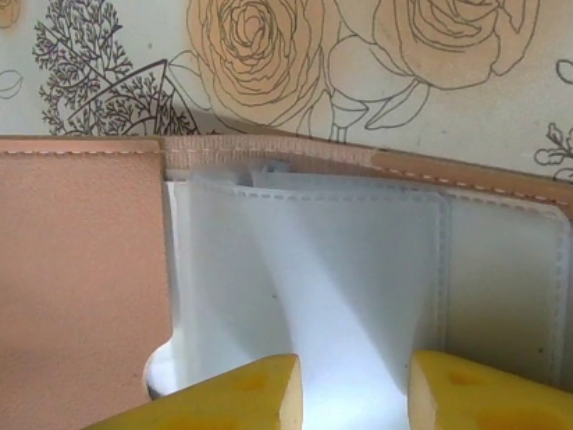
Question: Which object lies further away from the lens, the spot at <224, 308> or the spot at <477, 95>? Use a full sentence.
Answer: Of the spot at <224, 308> and the spot at <477, 95>, the more distant from the viewpoint is the spot at <224, 308>.

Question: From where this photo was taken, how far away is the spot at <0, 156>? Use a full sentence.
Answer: The z-distance from the camera to the spot at <0, 156> is 4.5 inches.

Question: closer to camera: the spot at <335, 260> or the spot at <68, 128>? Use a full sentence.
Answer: Between the spot at <335, 260> and the spot at <68, 128>, the one more in the foreground is the spot at <335, 260>.

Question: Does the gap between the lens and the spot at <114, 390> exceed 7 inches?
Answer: No.

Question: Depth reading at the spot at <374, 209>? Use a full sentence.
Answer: The spot at <374, 209> appears at a camera distance of 3.5 inches.

